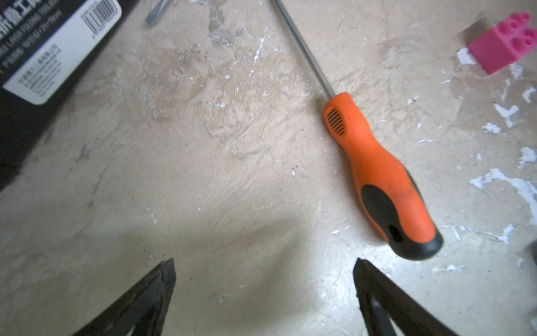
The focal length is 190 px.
**What move do the gripper fingers need, in their own frame, to reach the orange screwdriver @ x=390, y=198? Use inches. Roughly is fine.**
3 in to the right, 1 in up, 1 in forward.

